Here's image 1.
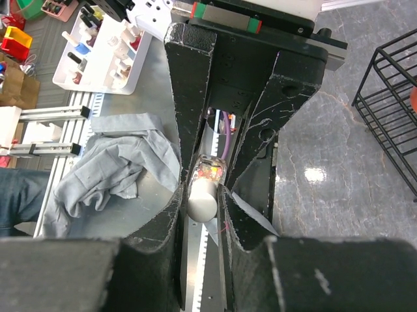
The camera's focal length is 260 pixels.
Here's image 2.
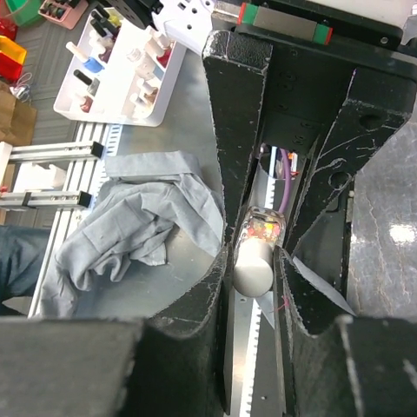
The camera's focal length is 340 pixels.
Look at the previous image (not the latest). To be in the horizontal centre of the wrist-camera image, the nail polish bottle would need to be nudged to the right.
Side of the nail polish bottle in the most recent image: left.
